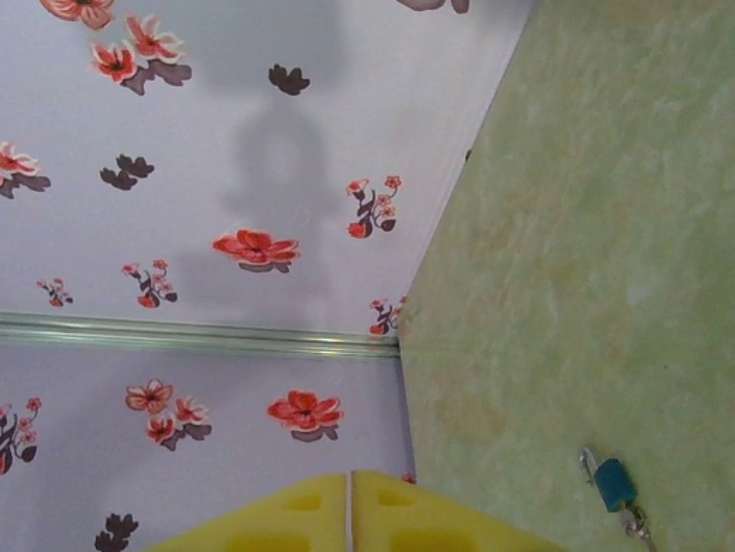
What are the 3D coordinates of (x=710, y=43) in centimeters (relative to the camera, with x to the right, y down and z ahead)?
(19.1, -13.0, 31.5)

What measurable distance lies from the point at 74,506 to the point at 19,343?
0.279 meters

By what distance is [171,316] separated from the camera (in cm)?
86.7

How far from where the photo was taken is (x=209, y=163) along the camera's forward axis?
640mm

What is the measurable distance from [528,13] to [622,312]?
1.037 ft

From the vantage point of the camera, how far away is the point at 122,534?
0.698 m

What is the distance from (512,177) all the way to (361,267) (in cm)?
31.5

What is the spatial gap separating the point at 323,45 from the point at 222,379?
1.778 feet

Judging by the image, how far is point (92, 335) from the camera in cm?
85.2

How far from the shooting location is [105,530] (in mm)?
697

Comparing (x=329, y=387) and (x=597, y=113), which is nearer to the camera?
(x=597, y=113)

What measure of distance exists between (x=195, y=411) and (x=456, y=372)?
16.53 inches

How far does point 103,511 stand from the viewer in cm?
71.0

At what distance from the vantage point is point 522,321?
49.7 cm

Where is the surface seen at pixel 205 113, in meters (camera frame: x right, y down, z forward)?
(-0.176, -0.176, 0.589)

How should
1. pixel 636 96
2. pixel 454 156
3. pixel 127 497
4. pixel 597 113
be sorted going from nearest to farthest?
1. pixel 636 96
2. pixel 597 113
3. pixel 454 156
4. pixel 127 497

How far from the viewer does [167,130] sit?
0.601m

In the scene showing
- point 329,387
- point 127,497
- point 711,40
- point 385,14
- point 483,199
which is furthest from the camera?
point 329,387

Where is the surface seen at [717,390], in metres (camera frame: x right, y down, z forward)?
(0.181, 0.059, 0.291)

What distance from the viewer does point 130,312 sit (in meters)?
0.852

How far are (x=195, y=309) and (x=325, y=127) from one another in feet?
1.305

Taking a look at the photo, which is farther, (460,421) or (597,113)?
(460,421)

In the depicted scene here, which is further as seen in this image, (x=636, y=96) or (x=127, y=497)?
(x=127, y=497)
